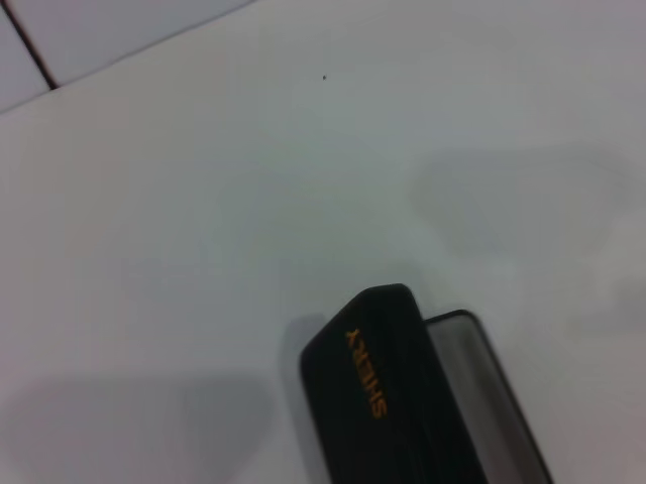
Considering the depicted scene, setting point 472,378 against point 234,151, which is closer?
point 472,378

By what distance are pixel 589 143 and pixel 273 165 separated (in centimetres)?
16.1

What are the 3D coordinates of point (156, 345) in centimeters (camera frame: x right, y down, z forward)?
(-6.9, 4.4, 26.8)

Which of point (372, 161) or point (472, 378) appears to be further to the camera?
point (372, 161)

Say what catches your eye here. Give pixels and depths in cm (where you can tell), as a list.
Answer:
- lined tray [495, 388]: 25.6 cm
- lid [378, 388]

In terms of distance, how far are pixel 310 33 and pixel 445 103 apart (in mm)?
86

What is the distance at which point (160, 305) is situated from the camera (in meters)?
0.276

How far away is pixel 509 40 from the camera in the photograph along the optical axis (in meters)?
0.345

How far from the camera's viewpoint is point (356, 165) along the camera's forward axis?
0.308m

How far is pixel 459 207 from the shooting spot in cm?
29.8

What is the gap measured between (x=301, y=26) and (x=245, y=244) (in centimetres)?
13.8

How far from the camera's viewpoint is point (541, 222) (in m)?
0.294

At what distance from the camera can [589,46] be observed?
1.130ft

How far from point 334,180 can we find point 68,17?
15.1 cm

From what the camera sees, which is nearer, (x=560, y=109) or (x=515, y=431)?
(x=515, y=431)

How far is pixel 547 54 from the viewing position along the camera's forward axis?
34.1 cm

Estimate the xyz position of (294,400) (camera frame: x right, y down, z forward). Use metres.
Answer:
(-0.009, 0.065, 0.256)

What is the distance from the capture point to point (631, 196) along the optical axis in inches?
11.86
